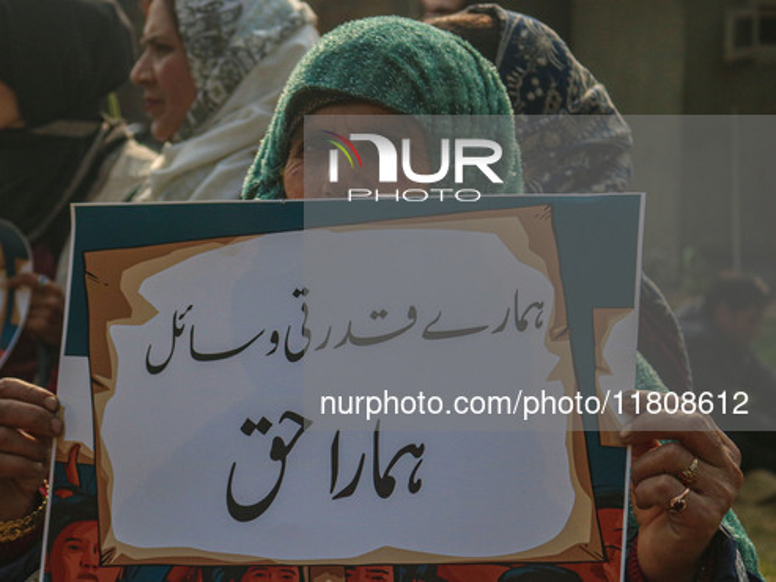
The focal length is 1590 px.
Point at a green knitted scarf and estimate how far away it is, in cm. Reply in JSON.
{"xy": [391, 85], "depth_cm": 143.8}
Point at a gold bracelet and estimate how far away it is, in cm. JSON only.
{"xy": [2, 526], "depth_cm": 134.3}
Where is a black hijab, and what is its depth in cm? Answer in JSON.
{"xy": [49, 96], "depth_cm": 225.9}
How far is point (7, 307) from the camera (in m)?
1.992
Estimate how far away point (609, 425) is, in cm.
126.3
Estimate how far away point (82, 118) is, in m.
2.299
